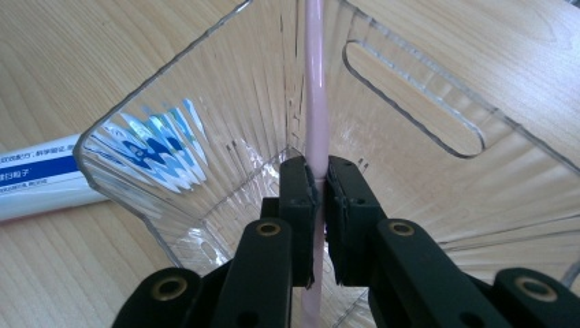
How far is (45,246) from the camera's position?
177 millimetres

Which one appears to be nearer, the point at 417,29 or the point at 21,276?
the point at 21,276

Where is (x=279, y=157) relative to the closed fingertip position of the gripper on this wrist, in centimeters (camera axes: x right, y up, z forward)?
(-1.5, 1.0, 8.3)

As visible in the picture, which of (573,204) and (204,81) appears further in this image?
(204,81)

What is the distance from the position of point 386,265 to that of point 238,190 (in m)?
0.134

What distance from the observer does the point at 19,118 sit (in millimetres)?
211

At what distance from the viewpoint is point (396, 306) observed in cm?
6.4

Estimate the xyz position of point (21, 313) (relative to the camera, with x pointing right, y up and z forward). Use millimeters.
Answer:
(-148, -83, 164)

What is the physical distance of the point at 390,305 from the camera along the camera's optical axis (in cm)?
6.6

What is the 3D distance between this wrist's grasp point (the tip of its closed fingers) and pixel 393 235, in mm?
49

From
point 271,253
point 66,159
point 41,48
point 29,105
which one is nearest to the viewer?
point 271,253

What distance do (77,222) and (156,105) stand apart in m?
0.135

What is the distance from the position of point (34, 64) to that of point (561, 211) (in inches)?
12.61

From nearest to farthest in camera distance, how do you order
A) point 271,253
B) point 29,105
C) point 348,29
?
point 271,253 → point 348,29 → point 29,105

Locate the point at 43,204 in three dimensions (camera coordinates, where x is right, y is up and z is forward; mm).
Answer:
(-140, -23, 167)

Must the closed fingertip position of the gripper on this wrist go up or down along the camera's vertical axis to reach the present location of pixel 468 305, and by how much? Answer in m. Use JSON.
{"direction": "down", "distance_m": 0.017}

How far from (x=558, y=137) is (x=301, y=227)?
22.3 cm

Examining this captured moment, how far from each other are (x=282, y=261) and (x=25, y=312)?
188 millimetres

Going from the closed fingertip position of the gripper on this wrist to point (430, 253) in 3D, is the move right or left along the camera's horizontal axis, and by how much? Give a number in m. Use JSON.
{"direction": "right", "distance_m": 0.020}

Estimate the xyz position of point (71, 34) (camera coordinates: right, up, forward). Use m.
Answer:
(-0.177, 0.105, 0.239)

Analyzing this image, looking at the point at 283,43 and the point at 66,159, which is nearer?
the point at 283,43

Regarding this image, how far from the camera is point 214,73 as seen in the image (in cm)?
10.5

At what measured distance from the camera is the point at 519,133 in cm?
7.4

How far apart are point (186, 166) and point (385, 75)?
0.532ft

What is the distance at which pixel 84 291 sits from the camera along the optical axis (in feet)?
0.548

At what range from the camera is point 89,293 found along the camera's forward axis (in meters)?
0.167

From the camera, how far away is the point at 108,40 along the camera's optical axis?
0.777 ft
